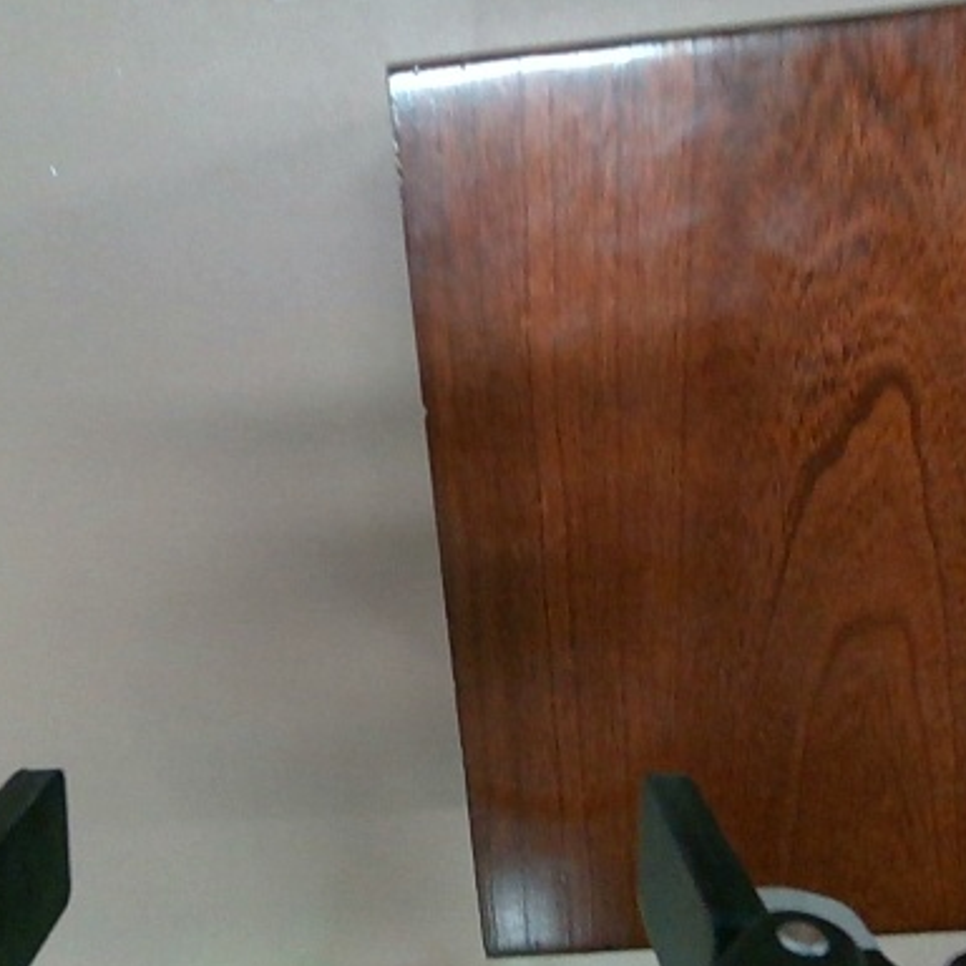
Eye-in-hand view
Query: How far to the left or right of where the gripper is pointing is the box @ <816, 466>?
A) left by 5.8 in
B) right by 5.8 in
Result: B) right by 5.8 in
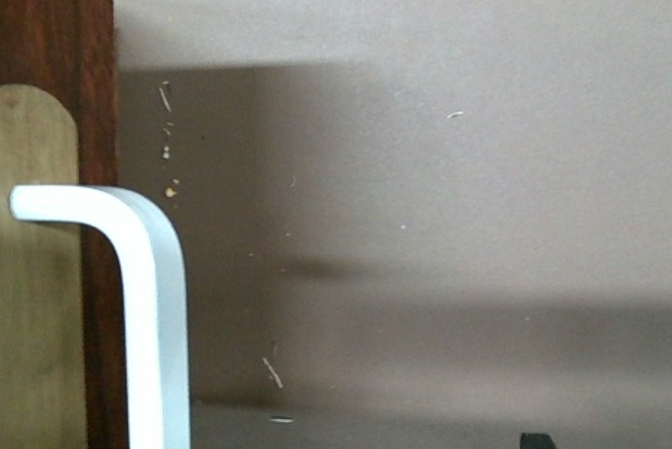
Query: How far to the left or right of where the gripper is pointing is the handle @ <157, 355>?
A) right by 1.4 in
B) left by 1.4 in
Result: B) left by 1.4 in
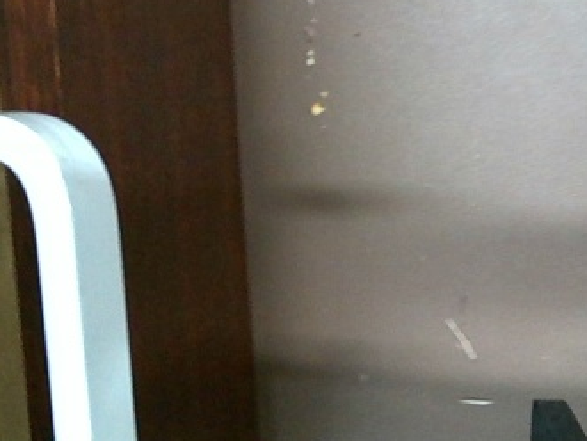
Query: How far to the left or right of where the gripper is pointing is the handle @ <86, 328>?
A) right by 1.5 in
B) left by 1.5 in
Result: B) left by 1.5 in
